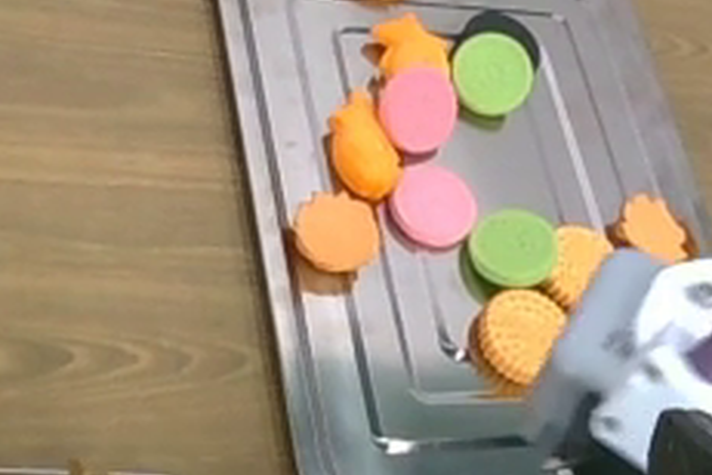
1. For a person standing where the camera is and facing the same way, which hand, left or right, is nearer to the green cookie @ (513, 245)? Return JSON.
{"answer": "right"}
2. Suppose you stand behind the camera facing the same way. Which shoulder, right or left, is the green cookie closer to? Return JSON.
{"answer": "right"}
